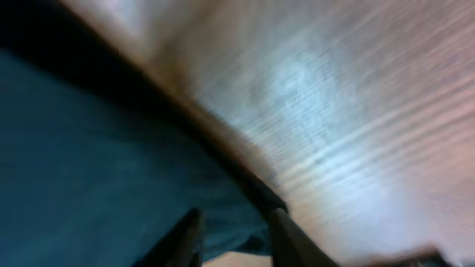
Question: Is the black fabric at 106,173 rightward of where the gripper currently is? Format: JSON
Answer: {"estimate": false}

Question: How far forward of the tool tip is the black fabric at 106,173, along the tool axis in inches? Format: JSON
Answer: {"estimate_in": 1.6}

